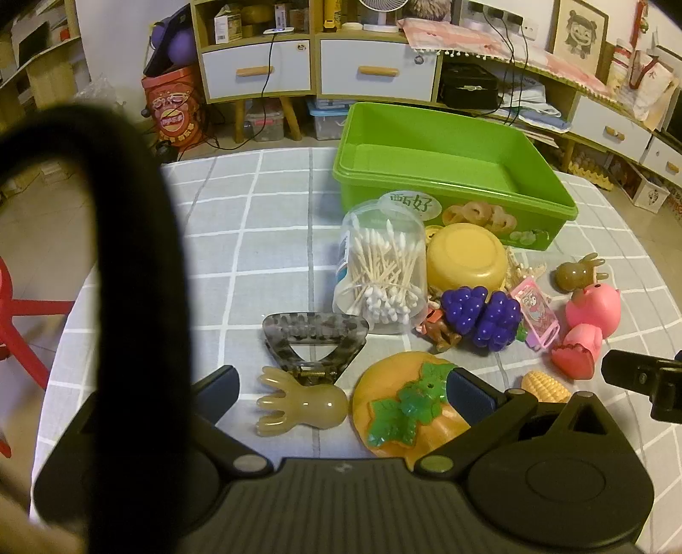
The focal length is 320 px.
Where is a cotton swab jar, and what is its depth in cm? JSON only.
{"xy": [380, 277], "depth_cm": 23.1}
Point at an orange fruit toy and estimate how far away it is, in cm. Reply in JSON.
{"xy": [405, 409], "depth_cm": 18.0}
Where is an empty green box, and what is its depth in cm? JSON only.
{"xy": [448, 171], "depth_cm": 38.9}
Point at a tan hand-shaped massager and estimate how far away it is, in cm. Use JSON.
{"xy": [299, 405], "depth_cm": 18.1}
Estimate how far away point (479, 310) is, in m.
0.207
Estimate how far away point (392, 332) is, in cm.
24.1
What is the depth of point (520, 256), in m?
0.282
